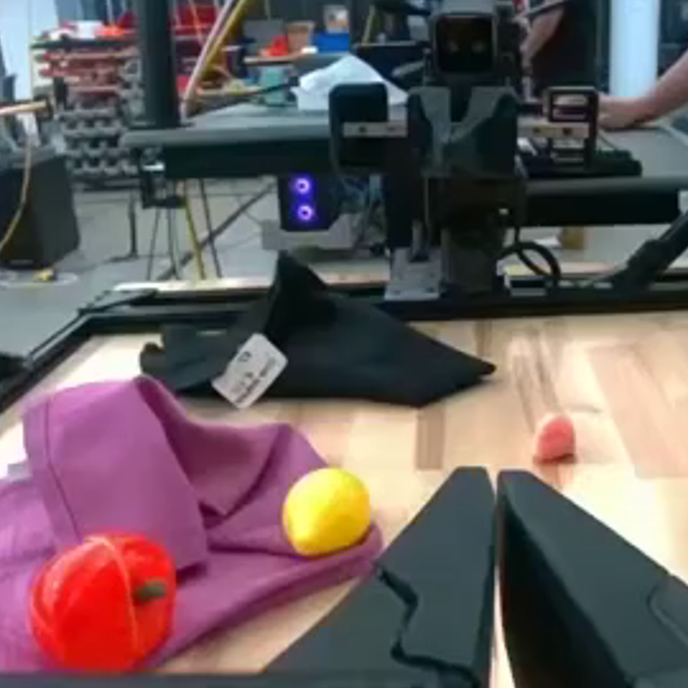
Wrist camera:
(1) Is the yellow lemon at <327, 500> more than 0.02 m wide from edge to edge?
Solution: Yes
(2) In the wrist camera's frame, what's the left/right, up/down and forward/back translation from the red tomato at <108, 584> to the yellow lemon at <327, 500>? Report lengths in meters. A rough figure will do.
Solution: right by 0.08, up by 0.02, forward by 0.07
